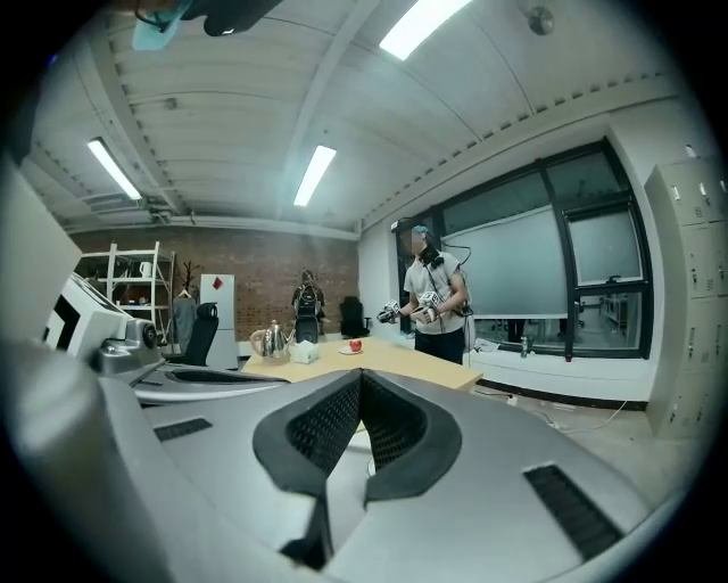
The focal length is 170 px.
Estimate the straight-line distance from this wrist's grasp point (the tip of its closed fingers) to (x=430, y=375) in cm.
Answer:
70.3

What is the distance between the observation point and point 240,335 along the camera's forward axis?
8.737 feet

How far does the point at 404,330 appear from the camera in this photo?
3.078 meters

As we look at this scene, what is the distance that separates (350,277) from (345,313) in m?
0.855

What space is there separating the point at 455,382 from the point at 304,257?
336.7cm

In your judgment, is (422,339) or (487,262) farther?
(487,262)

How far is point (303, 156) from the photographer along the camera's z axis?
5.754ft

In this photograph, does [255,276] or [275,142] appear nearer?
[275,142]

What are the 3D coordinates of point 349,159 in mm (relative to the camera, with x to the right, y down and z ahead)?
(-187, -1620, 1908)

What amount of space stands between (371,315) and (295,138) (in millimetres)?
3128

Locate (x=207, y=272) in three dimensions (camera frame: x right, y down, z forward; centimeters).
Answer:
(-277.8, -24.6, 242.1)

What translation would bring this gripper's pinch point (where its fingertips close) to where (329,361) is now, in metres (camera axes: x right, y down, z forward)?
(-0.185, 0.356, 0.779)

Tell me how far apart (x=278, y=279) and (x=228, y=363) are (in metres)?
1.710

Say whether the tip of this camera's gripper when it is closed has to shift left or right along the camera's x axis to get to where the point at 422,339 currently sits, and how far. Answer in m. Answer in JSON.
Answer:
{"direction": "right", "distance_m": 0.445}

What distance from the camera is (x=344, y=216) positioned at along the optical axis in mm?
3531

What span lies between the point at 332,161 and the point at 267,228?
5.754ft

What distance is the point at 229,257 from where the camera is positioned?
264.3 centimetres

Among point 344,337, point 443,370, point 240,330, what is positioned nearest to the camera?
point 443,370

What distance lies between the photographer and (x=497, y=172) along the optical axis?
158.5cm

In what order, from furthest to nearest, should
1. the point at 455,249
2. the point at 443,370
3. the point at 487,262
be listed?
the point at 455,249
the point at 487,262
the point at 443,370

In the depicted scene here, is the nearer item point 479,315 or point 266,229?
point 479,315

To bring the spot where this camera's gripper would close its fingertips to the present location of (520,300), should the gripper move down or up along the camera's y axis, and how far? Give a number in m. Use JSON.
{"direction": "down", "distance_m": 0.102}

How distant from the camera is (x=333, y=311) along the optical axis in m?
3.636

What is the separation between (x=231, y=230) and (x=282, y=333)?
3005 mm

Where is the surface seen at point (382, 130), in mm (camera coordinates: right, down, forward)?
(196, -1668, 1458)

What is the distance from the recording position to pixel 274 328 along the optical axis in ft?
2.841

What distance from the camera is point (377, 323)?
3329 mm
